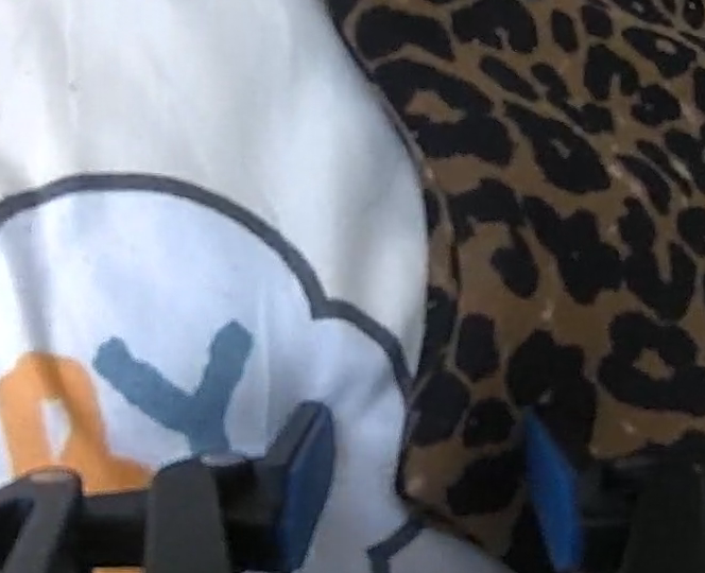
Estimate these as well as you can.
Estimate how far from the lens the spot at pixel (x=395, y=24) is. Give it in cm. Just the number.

16.5

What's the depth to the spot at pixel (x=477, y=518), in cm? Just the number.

15.3

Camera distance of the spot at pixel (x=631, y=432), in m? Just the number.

0.166

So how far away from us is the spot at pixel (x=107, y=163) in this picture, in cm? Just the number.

15.2

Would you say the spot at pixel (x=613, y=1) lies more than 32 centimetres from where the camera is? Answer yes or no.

no

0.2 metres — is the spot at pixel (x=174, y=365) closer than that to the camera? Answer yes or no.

yes

